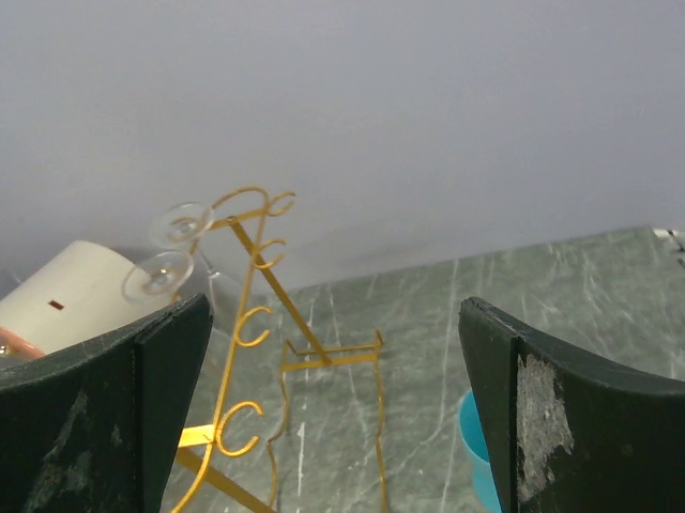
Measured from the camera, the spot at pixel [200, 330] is 0.139 metres away.
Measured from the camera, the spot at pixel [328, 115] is 0.575 metres away.
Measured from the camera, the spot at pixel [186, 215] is 0.459 metres away.
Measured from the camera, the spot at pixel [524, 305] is 0.662 metres away.
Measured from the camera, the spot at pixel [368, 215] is 0.698 metres away.
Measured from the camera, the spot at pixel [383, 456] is 0.553 metres away.
